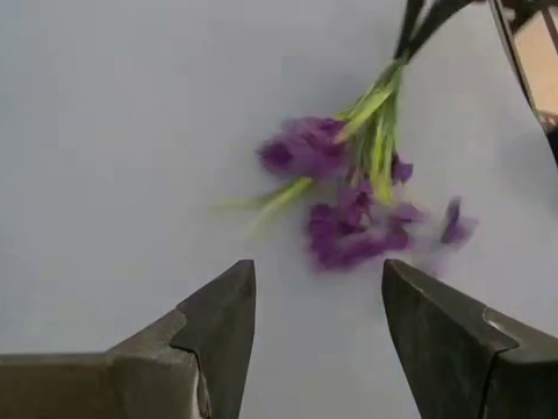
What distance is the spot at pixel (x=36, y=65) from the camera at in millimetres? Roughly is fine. 268 mm
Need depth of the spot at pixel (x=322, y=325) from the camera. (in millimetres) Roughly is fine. 246 mm
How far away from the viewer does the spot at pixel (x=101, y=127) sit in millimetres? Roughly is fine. 262 mm
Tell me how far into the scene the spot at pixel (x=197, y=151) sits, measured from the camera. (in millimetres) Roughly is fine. 273 mm
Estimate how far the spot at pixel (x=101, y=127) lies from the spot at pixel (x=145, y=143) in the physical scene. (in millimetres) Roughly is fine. 31 mm
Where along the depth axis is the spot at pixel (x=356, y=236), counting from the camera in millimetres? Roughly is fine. 273 mm
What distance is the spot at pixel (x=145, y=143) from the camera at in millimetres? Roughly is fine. 265 mm
